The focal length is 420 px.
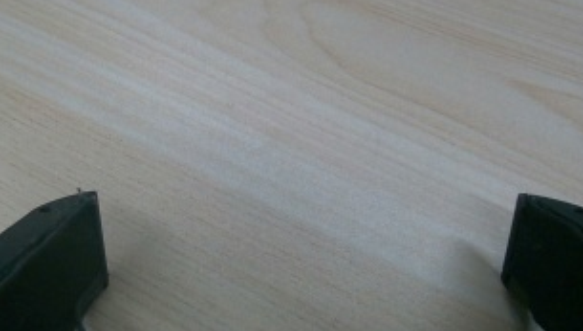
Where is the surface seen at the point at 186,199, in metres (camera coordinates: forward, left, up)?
(0.104, 0.027, -0.009)

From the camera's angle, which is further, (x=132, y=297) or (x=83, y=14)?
(x=83, y=14)

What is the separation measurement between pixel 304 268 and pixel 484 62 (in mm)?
85

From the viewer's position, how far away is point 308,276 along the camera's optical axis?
0.096 m

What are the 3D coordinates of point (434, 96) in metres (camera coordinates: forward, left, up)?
(0.124, -0.041, 0.020)

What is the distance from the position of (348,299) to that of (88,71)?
9.9 cm

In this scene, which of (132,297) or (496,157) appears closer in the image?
(132,297)

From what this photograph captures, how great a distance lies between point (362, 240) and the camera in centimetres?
10.1

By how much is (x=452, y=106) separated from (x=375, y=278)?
56mm

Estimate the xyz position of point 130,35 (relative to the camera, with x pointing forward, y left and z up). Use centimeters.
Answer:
(13.0, 5.1, 4.1)

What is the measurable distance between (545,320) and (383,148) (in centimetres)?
5.4

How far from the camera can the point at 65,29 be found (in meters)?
0.130

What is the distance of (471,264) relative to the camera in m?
0.100

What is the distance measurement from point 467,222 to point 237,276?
0.058m

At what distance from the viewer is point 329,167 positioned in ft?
0.363

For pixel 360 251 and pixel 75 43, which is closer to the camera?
pixel 360 251

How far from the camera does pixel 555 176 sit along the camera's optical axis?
0.112 metres

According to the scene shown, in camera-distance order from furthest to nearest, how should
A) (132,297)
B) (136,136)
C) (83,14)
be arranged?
1. (83,14)
2. (136,136)
3. (132,297)

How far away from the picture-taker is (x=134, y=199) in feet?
0.339

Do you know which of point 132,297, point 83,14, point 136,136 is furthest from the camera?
point 83,14

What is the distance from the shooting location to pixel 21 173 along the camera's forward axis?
0.106m

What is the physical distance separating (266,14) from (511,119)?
81mm

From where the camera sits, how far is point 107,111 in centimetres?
11.6
